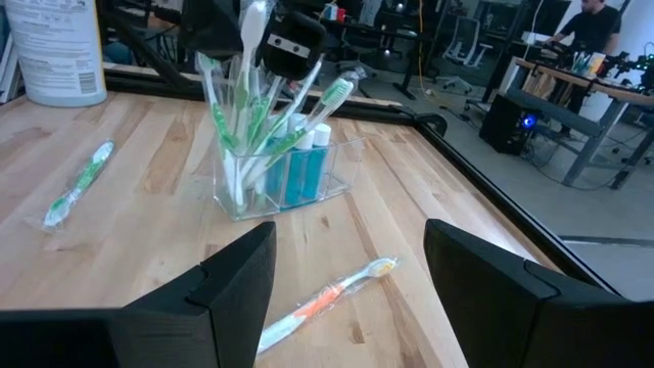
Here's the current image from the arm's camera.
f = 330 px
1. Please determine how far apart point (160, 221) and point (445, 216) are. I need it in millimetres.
347 millimetres
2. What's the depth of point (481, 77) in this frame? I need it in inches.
198.4 inches
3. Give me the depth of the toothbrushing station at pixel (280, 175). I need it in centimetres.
37.3 centimetres
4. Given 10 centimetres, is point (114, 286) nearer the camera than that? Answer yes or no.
No
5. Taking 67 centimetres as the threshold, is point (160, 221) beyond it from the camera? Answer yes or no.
No
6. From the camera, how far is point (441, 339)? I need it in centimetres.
27.6 centimetres
